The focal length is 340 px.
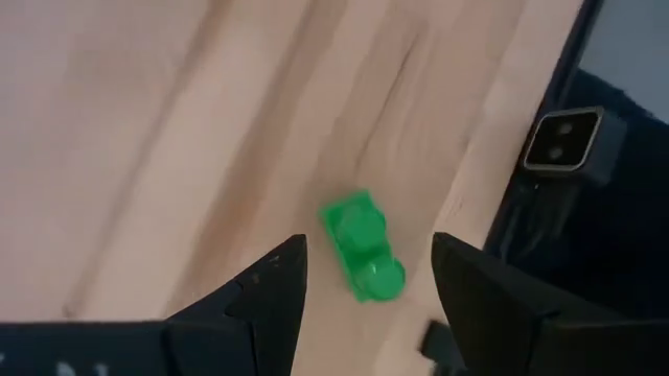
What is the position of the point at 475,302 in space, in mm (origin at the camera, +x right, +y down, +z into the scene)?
(32, 26, 78)

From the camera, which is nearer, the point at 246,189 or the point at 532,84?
the point at 246,189

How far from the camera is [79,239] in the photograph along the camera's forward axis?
185 millimetres

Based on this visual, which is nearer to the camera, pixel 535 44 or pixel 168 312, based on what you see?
pixel 168 312

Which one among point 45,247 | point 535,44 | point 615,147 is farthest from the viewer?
point 535,44

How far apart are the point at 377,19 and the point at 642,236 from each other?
11.18 inches

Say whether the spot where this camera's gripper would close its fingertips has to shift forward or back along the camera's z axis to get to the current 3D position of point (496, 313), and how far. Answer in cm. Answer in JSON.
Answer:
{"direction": "back", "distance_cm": 4.1}

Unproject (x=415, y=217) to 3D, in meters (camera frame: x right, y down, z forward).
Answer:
(0.055, 0.018, 0.237)

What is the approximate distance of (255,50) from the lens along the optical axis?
20.3 centimetres

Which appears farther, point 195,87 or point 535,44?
point 535,44

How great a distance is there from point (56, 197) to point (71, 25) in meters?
0.093

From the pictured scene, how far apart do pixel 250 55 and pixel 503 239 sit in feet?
0.721

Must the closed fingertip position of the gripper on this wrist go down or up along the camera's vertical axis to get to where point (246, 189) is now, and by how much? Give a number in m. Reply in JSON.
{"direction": "up", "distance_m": 0.020}

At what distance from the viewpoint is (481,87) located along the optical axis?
9.62 inches

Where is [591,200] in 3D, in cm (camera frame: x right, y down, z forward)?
(20.3, 0.7, 26.9)

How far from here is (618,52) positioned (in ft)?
0.896

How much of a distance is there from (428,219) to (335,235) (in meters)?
0.073

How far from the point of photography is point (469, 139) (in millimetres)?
244

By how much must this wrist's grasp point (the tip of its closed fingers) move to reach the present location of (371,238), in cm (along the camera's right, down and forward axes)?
(0.9, 0.7, 8.1)

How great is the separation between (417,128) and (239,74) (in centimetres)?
12.1

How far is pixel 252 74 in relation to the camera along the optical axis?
0.667 feet

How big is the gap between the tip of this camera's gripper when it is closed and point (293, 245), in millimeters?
28

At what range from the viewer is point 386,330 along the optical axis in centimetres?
23.7

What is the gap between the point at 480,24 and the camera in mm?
241

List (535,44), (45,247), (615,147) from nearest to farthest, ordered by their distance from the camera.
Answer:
(45,247), (615,147), (535,44)

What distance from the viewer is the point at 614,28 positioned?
0.892 feet

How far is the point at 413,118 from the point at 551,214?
0.116m
